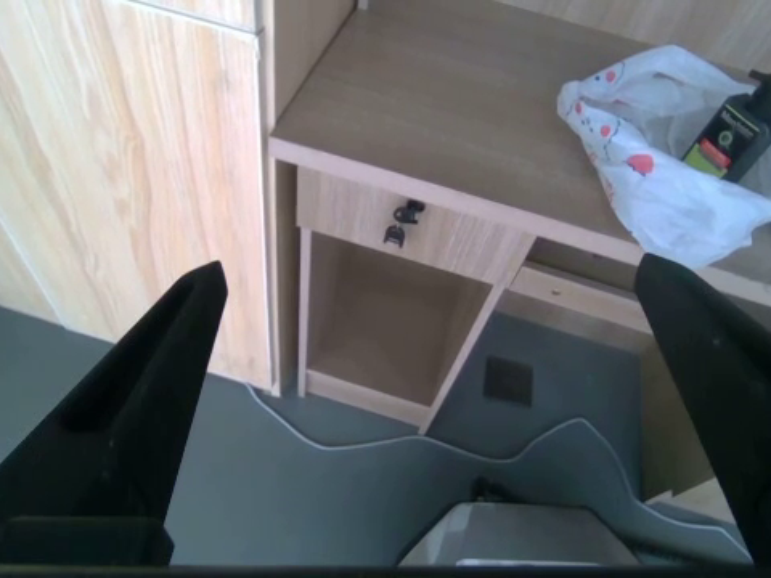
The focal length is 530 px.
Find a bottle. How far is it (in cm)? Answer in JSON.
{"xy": [744, 127], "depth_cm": 58.4}
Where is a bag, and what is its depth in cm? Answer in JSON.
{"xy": [720, 209], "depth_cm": 51.8}
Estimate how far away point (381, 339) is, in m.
1.094
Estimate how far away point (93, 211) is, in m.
0.743
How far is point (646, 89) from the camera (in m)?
0.691
